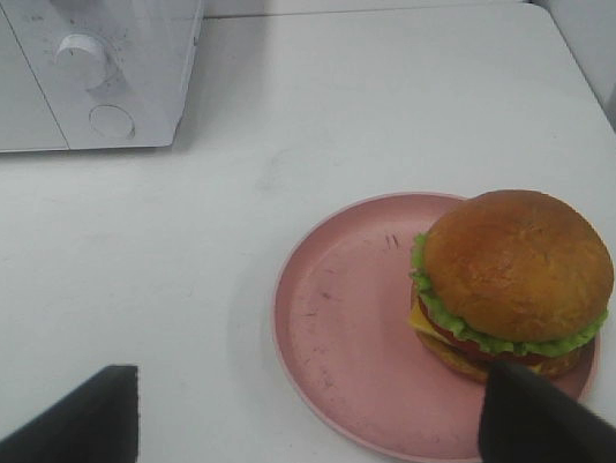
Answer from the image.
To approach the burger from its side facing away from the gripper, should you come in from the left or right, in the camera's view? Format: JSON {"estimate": "right"}
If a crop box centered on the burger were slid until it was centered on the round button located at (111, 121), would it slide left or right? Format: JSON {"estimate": "left"}
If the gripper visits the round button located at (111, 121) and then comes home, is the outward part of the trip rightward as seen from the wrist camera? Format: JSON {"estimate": "no"}
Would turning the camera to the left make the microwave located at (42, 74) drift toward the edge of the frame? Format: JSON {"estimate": "no"}
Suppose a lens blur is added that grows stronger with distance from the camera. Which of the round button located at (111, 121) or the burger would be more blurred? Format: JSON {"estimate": "the round button"}
